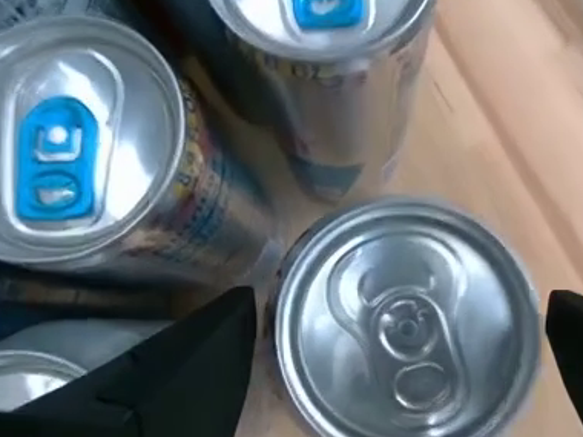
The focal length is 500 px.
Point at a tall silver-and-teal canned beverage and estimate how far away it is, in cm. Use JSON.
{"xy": [83, 181], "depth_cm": 9.5}
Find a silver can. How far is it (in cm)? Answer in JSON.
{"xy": [404, 305], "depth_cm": 10.3}
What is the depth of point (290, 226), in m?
0.236
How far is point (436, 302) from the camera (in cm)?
10.3
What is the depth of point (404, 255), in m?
0.105
